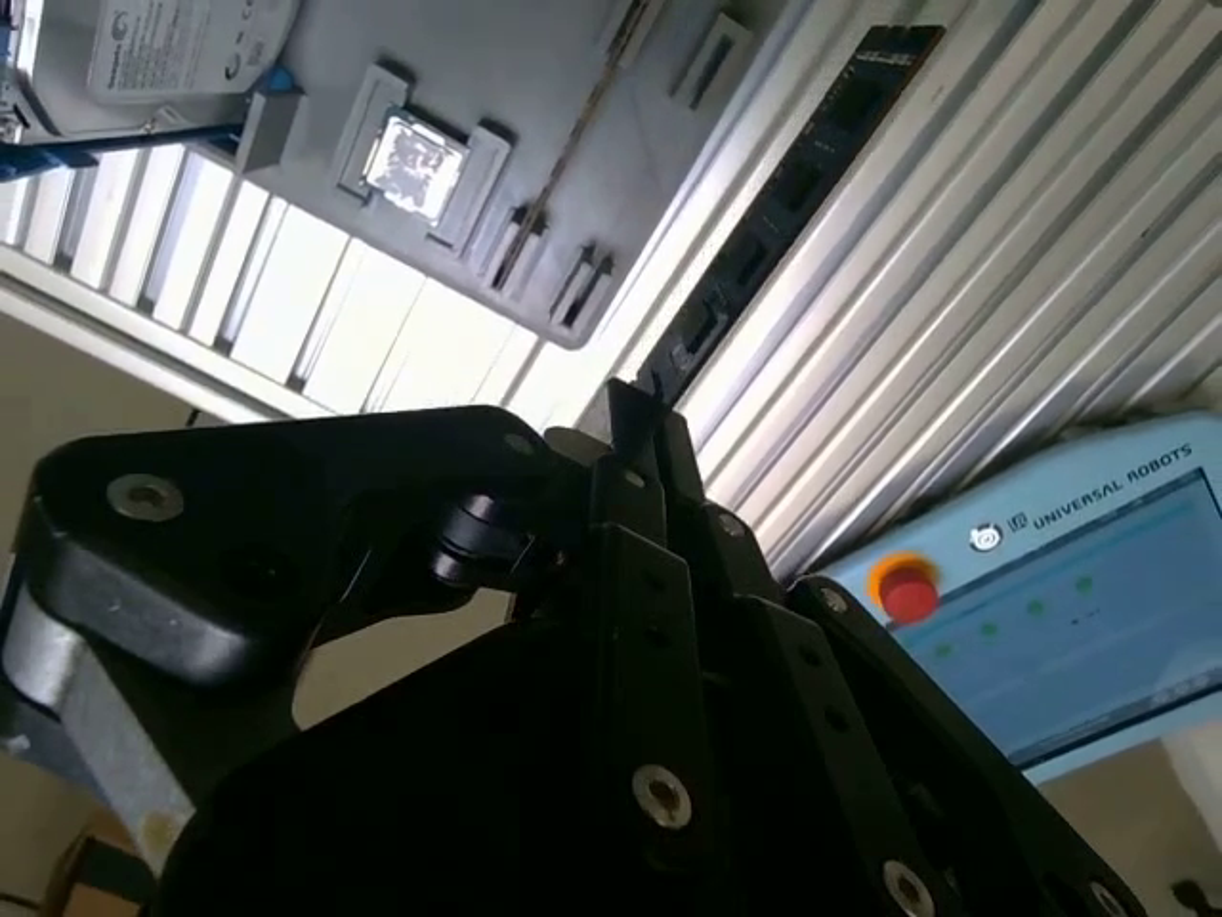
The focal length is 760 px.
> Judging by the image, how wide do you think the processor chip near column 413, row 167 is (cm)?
3.7cm
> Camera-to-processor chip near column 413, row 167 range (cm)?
32.0cm
